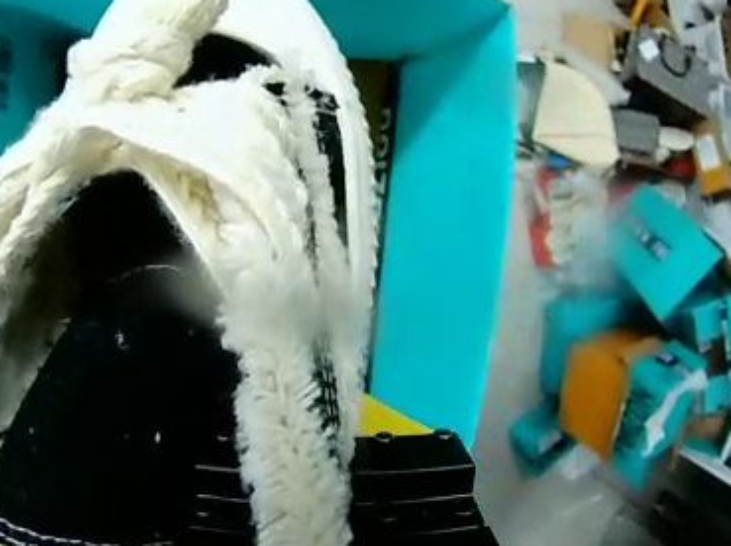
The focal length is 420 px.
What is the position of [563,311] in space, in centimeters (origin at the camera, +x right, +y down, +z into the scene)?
(65.0, 13.4, 126.7)

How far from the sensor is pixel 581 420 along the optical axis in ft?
3.776

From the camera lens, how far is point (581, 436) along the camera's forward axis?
114.5 centimetres

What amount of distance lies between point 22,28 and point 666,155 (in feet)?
5.577

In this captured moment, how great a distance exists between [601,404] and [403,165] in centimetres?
112.4

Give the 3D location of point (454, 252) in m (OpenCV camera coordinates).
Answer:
(0.054, -0.012, 0.251)

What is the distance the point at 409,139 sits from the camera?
29.2cm

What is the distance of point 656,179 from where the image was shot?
1264mm

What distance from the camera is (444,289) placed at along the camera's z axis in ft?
0.851

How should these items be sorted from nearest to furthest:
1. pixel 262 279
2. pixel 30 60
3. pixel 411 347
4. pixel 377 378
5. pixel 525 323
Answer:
1. pixel 262 279
2. pixel 30 60
3. pixel 411 347
4. pixel 377 378
5. pixel 525 323

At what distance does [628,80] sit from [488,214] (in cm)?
129.5

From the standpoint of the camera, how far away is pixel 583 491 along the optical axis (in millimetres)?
1774

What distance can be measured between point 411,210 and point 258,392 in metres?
0.244

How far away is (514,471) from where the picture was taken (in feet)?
5.026

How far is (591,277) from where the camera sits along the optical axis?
1.282m

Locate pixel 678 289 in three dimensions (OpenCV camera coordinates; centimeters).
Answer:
(86.0, 6.2, 91.6)

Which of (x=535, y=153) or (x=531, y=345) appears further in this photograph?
(x=531, y=345)

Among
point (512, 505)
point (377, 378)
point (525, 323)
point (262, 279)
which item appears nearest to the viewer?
point (262, 279)

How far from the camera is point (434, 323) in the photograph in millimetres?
270

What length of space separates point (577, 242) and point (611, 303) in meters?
0.240

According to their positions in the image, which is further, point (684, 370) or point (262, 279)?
point (684, 370)

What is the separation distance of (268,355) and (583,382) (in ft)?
4.370

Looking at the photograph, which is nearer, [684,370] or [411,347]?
[411,347]
